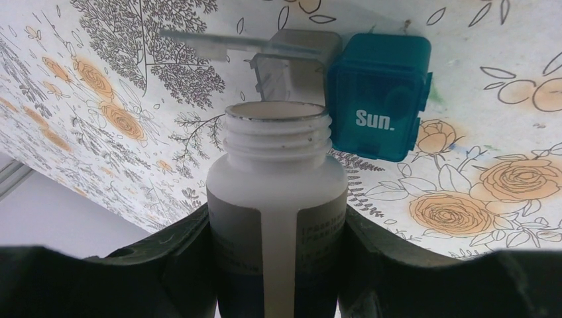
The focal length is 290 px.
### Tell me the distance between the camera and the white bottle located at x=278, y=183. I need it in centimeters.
~8.3 centimetres

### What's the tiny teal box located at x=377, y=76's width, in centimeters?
~3.1 centimetres

